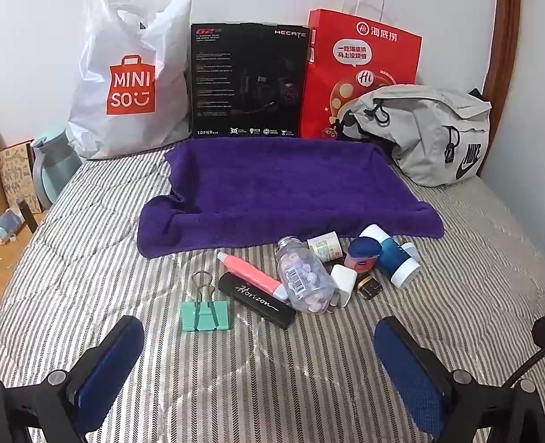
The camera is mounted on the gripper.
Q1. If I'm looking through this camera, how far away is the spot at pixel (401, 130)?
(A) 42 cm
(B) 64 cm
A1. (A)

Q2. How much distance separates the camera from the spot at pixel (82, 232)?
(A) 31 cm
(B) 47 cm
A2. (A)

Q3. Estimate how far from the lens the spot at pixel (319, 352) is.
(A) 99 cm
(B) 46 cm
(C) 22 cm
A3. (C)

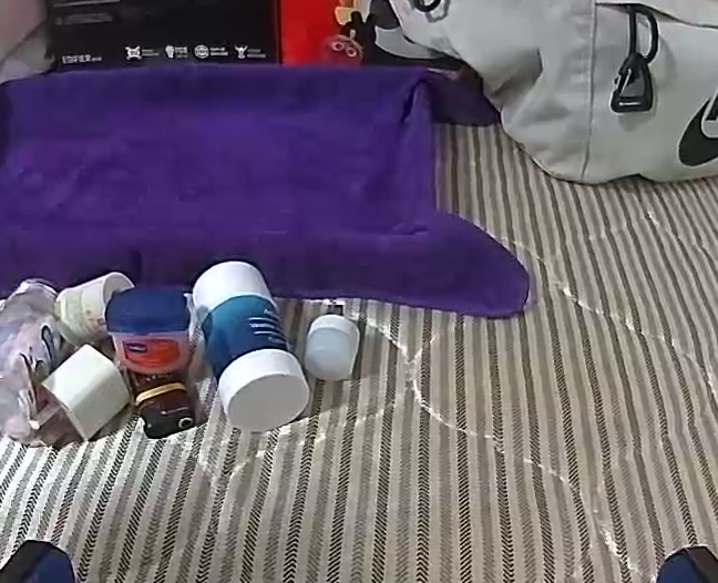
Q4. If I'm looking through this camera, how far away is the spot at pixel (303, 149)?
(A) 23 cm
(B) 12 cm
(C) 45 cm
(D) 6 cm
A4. (C)

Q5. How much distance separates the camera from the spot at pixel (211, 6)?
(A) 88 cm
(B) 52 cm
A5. (B)

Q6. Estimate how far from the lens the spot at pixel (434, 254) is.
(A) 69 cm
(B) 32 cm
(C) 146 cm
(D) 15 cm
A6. (B)

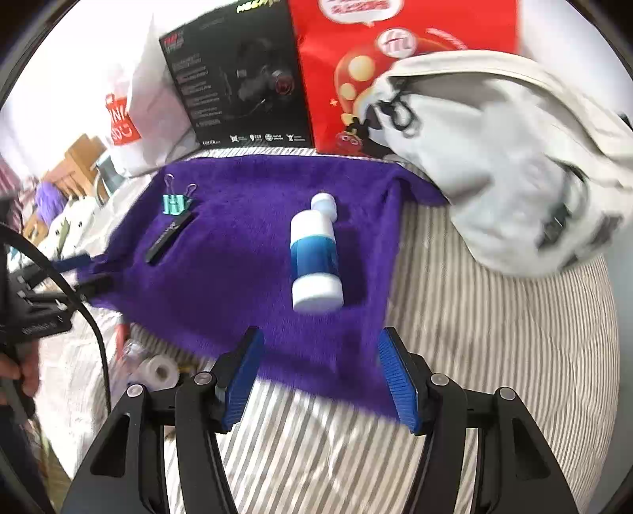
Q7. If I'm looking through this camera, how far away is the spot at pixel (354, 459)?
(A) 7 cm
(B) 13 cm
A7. (B)

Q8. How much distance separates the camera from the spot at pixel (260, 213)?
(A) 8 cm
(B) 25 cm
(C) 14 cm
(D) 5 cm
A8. (B)

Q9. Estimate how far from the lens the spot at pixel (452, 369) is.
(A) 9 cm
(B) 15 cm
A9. (B)

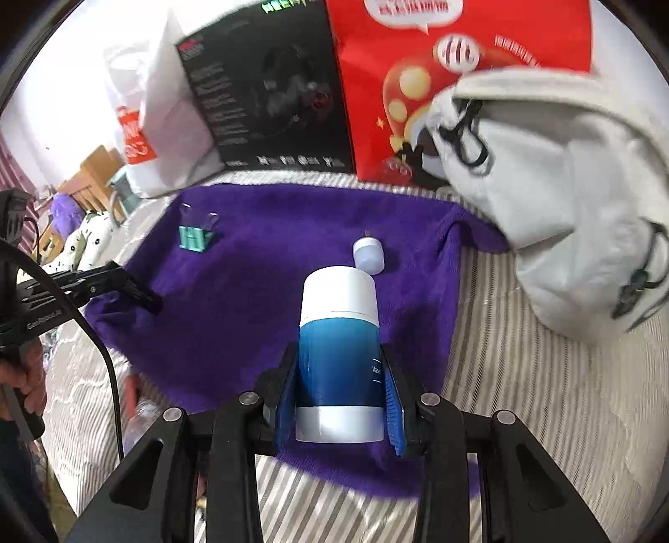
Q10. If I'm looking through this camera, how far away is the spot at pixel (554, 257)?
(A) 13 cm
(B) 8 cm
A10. (A)

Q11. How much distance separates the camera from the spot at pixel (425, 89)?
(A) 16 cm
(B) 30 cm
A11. (A)

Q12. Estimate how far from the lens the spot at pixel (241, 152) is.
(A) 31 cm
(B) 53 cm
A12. (A)

